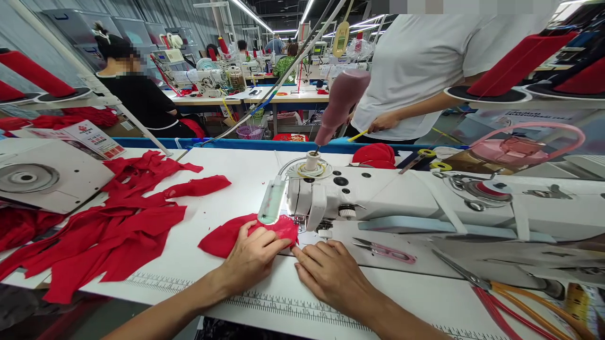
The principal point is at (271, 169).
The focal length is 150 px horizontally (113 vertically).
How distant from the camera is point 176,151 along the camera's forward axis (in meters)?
0.64

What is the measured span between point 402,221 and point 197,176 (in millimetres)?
499

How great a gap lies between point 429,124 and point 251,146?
2.555 feet

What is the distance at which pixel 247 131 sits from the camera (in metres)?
1.68

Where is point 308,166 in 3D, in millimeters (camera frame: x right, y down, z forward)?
(44, -5, 179)

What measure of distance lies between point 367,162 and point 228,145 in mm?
580

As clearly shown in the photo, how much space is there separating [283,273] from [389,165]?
44.0 centimetres

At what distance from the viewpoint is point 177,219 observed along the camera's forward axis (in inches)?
13.97

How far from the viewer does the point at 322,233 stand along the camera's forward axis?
21.3 centimetres

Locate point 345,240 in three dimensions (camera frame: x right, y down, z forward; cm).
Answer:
(15.4, 19.9, 31.2)

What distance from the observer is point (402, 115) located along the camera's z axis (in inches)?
22.31

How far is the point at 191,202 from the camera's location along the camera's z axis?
1.327 ft

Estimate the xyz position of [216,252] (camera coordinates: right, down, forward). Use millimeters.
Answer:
(-109, 220, 293)

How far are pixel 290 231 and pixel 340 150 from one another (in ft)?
1.63

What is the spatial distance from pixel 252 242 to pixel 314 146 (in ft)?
1.77

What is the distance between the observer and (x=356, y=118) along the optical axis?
77.3 centimetres

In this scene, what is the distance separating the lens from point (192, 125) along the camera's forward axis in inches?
52.82

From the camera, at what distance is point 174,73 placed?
3.785 ft
